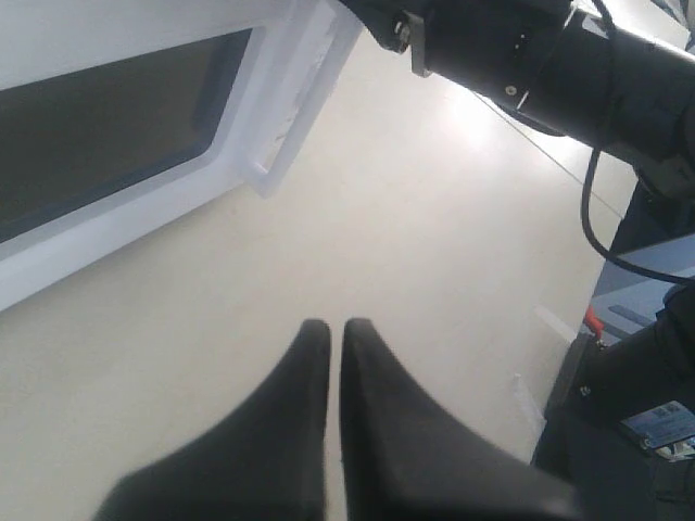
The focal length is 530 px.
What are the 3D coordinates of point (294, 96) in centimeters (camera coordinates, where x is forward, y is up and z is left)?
(42.5, 11.2, 4.0)

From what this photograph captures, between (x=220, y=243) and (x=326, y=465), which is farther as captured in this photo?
(x=220, y=243)

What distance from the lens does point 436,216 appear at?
62.5 cm

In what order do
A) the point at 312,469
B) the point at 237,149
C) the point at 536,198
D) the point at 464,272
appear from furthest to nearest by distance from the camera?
1. the point at 536,198
2. the point at 464,272
3. the point at 237,149
4. the point at 312,469

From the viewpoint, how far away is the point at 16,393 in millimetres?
346

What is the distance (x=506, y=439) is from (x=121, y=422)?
0.319m

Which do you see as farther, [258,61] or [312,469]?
[258,61]

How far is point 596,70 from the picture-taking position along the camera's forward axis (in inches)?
11.31

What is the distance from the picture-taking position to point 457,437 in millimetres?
71

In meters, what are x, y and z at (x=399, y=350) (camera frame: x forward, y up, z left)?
(0.487, -0.104, -0.049)

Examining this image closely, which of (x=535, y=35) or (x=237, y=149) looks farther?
(x=237, y=149)

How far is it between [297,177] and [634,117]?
34.8cm

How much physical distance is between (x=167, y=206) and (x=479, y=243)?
1.174 feet

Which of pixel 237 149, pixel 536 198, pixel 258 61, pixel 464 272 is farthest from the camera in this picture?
pixel 536 198

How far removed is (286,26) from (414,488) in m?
0.362

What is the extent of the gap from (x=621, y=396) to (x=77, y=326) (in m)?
0.473

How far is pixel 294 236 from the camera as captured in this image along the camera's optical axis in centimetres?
52.0

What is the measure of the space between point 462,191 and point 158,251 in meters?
0.385

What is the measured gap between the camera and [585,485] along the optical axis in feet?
1.541

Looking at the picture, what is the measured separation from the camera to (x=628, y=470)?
19.67 inches

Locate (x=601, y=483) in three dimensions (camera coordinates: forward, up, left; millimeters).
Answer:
(478, -219, -226)

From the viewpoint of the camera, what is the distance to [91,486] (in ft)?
1.088

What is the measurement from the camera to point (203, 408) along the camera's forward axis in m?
0.387
